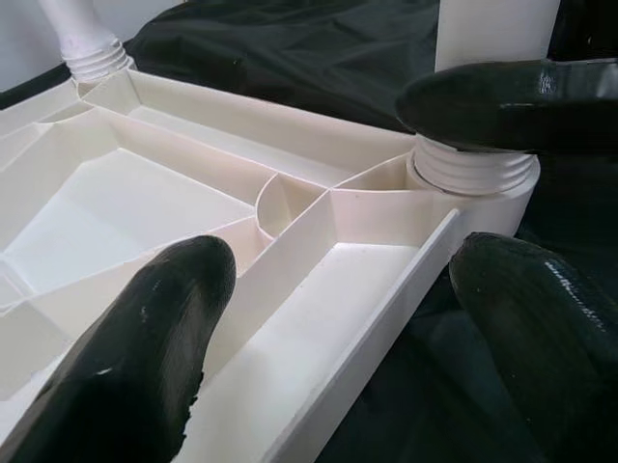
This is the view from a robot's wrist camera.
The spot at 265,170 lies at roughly 20.2 cm from the camera.
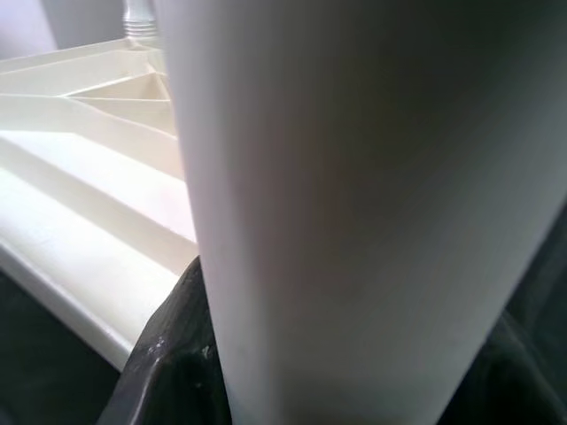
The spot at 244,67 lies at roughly 4.7 cm from the camera.
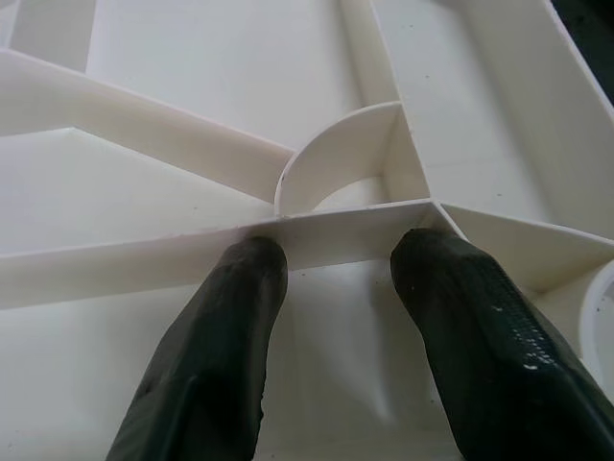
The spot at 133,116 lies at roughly 12.2 cm from the camera.
